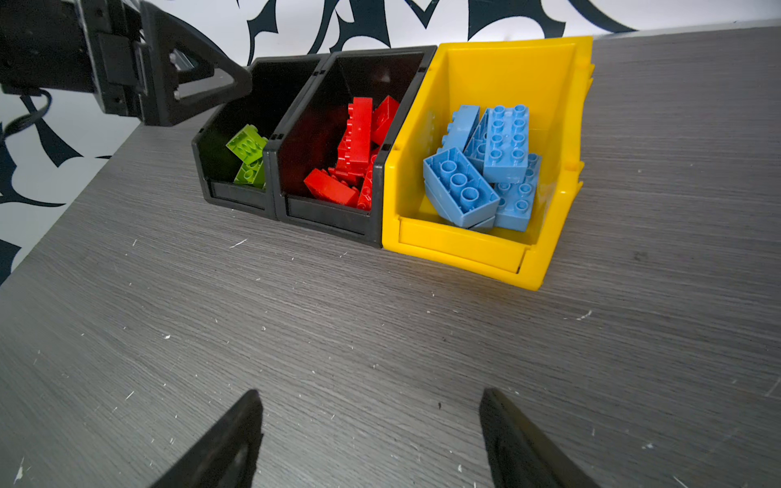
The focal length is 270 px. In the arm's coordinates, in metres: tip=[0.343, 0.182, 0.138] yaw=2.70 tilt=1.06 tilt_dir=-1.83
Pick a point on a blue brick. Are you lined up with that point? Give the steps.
Blue brick: pixel (462, 195)
Spot straight below the gripper: (426, 416)
Gap right in the picture ≈ 0.052 m
Gap up in the picture ≈ 0.134 m
Picture right, in the arm's axes = (cos(yaw), sin(yaw)) = (cos(2.70), sin(2.70)) = (-0.904, 0.427)
Picture up, in the arm's axes = (-sin(yaw), cos(yaw)) = (-0.427, -0.904)
Move = gap right * picture right + gap up * picture up = 0.052 * (-0.904, 0.427) + 0.134 * (-0.427, -0.904) = (-0.104, -0.099) m
New position = tip + move = (0.343, 0.182) + (-0.104, -0.099) = (0.239, 0.083) m
Length of the move = sqrt((-0.104)^2 + (-0.099)^2) = 0.144 m
Lined up (within 0.02 m)? 0.144 >= 0.02, so no
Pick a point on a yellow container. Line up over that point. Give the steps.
Yellow container: pixel (535, 73)
Spot straight below the gripper: (426, 416)
Gap right in the picture ≈ 0.128 m
Gap up in the picture ≈ 0.225 m
Picture right, in the arm's axes = (cos(yaw), sin(yaw)) = (cos(2.70), sin(2.70)) = (-0.904, 0.427)
Picture up, in the arm's axes = (-sin(yaw), cos(yaw)) = (-0.427, -0.904)
Move = gap right * picture right + gap up * picture up = 0.128 * (-0.904, 0.427) + 0.225 * (-0.427, -0.904) = (-0.212, -0.149) m
New position = tip + move = (0.343, 0.182) + (-0.212, -0.149) = (0.131, 0.033) m
Length of the move = sqrt((-0.212)^2 + (-0.149)^2) = 0.259 m
Lined up to begin with (within 0.02 m)? 0.259 >= 0.02, so no
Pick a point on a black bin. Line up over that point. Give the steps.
Black bin: pixel (378, 73)
Spot straight below the gripper: (426, 416)
Gap right in the picture ≈ -0.004 m
Gap up in the picture ≈ 0.284 m
Picture right, in the arm's axes = (cos(yaw), sin(yaw)) = (cos(2.70), sin(2.70)) = (-0.904, 0.427)
Picture up, in the arm's axes = (-sin(yaw), cos(yaw)) = (-0.427, -0.904)
Move = gap right * picture right + gap up * picture up = -0.004 * (-0.904, 0.427) + 0.284 * (-0.427, -0.904) = (-0.118, -0.258) m
New position = tip + move = (0.343, 0.182) + (-0.118, -0.258) = (0.225, -0.076) m
Length of the move = sqrt((-0.118)^2 + (-0.258)^2) = 0.284 m
Lined up to begin with (within 0.02 m)? 0.284 >= 0.02, so no
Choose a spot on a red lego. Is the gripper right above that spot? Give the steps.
Red lego: pixel (383, 116)
Spot straight below the gripper: (426, 416)
Gap right in the picture ≈ -0.005 m
Gap up in the picture ≈ 0.243 m
Picture right, in the arm's axes = (cos(yaw), sin(yaw)) = (cos(2.70), sin(2.70)) = (-0.904, 0.427)
Picture up, in the arm's axes = (-sin(yaw), cos(yaw)) = (-0.427, -0.904)
Move = gap right * picture right + gap up * picture up = -0.005 * (-0.904, 0.427) + 0.243 * (-0.427, -0.904) = (-0.099, -0.222) m
New position = tip + move = (0.343, 0.182) + (-0.099, -0.222) = (0.244, -0.040) m
Length of the move = sqrt((-0.099)^2 + (-0.222)^2) = 0.243 m
Lined up (within 0.02 m)? 0.243 >= 0.02, so no
